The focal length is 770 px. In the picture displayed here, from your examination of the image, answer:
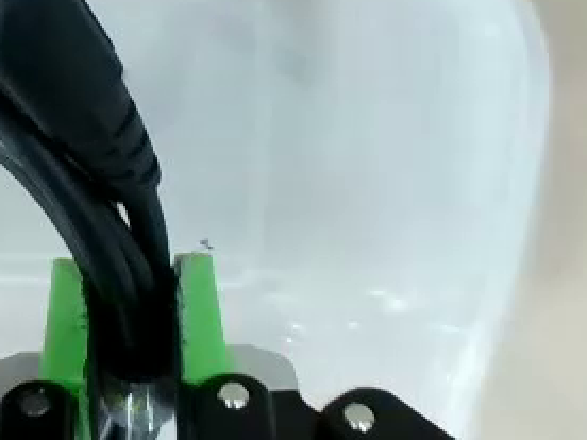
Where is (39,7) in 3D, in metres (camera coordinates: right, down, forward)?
(-0.034, -0.029, 0.097)

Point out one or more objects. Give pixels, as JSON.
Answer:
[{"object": "translucent plastic bin", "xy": [460, 145]}, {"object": "coiled black cable", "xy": [45, 54]}]

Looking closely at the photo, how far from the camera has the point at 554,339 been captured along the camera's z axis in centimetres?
35.6

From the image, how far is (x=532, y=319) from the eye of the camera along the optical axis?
1.138 feet

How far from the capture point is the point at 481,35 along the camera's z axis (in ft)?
0.49

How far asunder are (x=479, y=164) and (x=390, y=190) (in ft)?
0.43

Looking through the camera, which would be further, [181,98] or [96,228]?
[181,98]

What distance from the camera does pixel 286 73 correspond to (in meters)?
0.26

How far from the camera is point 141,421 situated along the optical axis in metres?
0.14

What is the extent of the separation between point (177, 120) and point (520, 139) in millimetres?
140

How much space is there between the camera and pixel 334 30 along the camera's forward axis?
25.9 cm

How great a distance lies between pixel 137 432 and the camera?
146 millimetres

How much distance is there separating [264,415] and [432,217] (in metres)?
0.21

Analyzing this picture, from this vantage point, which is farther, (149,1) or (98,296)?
(149,1)

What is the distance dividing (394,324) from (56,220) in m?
0.23

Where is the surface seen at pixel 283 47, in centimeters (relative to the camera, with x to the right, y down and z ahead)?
(-0.3, -5.8, 25.9)

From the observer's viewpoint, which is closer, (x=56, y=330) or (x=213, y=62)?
(x=56, y=330)

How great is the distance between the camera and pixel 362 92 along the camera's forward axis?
0.27 meters
